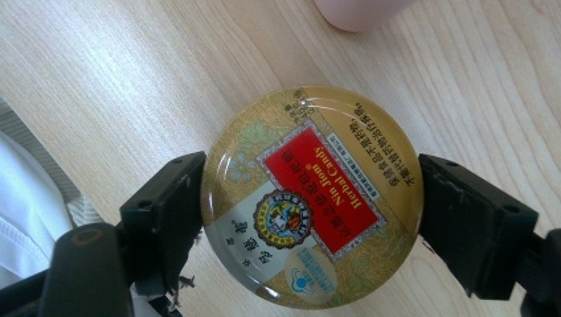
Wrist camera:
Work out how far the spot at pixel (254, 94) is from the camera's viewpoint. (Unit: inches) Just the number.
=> 5.9
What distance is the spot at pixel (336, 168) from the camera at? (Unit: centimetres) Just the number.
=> 8.2
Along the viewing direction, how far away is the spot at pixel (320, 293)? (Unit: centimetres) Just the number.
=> 8.4
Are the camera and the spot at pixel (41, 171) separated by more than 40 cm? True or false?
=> false
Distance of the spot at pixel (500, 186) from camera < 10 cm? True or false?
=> false
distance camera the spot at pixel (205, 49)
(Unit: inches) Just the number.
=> 5.7
